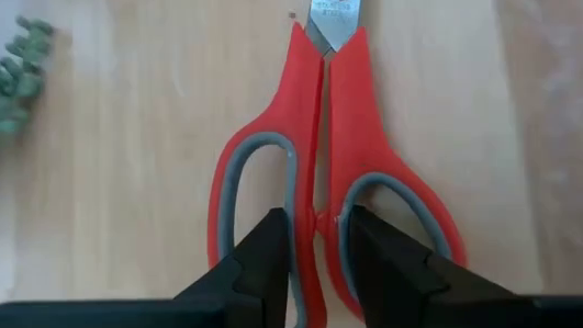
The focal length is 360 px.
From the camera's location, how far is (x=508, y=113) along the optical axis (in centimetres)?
10.6

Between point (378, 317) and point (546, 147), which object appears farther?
point (546, 147)

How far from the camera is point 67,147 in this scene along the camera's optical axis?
175 mm

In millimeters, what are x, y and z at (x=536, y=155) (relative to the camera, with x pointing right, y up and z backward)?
(70, 3, -103)

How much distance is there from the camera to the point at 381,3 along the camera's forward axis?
0.121m

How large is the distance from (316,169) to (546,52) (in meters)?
0.076

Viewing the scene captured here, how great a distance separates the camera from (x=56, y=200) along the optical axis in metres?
0.175

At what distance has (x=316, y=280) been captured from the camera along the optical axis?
0.339 feet

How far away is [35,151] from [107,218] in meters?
0.064

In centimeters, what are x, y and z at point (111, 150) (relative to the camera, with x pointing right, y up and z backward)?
(-8.5, 0.6, -16.4)

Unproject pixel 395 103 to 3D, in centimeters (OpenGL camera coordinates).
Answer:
(3.4, 2.0, -11.8)

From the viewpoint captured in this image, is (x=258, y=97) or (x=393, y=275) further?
(x=258, y=97)

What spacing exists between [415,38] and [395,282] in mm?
82

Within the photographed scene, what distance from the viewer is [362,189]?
103 mm

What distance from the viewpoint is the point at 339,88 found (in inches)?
4.29

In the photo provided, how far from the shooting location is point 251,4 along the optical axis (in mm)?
141

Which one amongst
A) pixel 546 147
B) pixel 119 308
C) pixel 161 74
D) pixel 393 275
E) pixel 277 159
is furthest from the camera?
pixel 161 74

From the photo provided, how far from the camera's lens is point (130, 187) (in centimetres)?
15.8

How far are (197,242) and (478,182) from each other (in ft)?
0.340

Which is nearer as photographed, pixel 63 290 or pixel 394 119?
pixel 394 119

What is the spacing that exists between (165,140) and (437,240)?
113 mm

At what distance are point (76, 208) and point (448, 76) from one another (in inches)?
6.77

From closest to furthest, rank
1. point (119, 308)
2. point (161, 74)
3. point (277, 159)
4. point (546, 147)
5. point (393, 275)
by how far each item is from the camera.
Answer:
point (119, 308) → point (393, 275) → point (546, 147) → point (277, 159) → point (161, 74)
